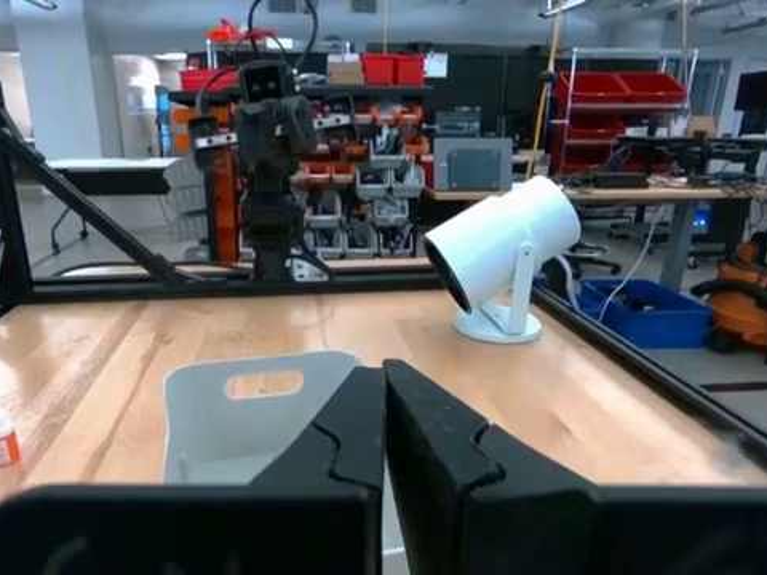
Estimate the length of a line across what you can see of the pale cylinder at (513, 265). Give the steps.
Real size ~ 17.1 cm
Endpoints: (487, 196), (539, 332)
Apparent size = sqrt((539 - 487)**2 + (332 - 196)**2) = 146 px
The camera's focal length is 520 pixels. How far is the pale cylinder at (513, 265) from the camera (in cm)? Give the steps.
Depth = focal length * real size / apparent size = 520 * 17.1 / 146 = 60.9 cm
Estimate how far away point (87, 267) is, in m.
0.86
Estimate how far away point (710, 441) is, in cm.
41.2
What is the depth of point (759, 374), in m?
2.23
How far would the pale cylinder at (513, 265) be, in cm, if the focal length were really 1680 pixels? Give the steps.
Depth = focal length * real size / apparent size = 1680 * 17.1 / 146 = 196.8 cm
